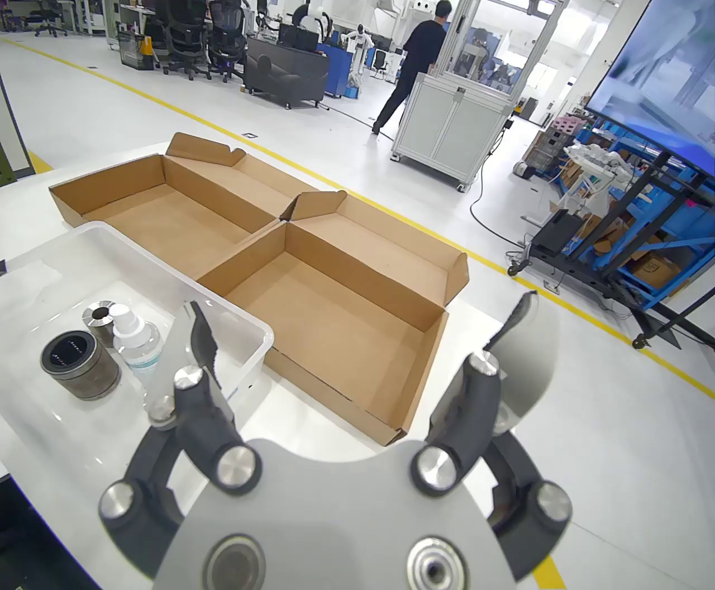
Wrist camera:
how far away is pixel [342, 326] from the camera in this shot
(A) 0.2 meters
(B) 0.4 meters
(B) 0.4 meters
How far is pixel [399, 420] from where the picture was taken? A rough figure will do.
0.3 meters.
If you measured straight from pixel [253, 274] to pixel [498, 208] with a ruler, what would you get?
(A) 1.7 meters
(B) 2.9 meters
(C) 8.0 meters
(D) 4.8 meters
(B) 2.9 meters
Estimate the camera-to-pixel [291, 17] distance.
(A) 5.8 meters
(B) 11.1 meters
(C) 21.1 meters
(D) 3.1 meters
(D) 3.1 meters
